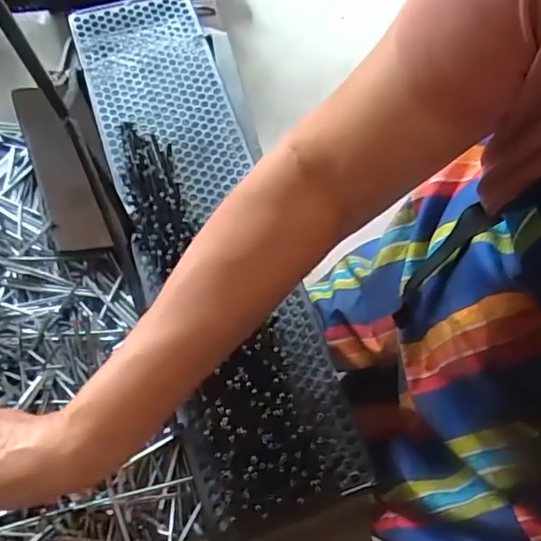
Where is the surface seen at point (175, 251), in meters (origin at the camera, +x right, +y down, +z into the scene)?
(-0.083, -0.015, 0.486)

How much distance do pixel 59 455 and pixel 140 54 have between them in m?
0.49

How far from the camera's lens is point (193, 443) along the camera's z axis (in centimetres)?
45.0

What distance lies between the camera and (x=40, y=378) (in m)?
0.49

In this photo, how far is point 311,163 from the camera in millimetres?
340

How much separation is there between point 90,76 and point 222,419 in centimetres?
42.8

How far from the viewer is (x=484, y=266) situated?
16.62 inches

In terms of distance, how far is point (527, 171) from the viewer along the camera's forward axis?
31.0 cm

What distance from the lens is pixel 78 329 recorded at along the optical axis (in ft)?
1.74

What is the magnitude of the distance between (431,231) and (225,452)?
1.015ft

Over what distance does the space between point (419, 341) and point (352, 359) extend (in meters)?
0.08

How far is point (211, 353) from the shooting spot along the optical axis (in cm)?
35.1

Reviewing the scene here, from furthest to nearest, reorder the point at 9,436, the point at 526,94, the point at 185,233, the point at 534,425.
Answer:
the point at 185,233 → the point at 534,425 → the point at 9,436 → the point at 526,94

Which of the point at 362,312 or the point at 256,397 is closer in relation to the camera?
the point at 256,397

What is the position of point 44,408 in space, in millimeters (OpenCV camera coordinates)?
(-198, 123, 482)

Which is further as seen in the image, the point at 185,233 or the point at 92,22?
the point at 92,22

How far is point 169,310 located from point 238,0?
1.44 m

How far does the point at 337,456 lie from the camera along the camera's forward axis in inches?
17.73

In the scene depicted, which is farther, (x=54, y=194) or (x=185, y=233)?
(x=54, y=194)

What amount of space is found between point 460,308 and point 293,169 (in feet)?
0.64

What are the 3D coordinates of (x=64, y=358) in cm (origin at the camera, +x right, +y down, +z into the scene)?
(-19.0, 8.3, 51.1)

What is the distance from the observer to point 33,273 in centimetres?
57.9

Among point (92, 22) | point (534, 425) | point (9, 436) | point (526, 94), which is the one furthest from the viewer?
point (92, 22)
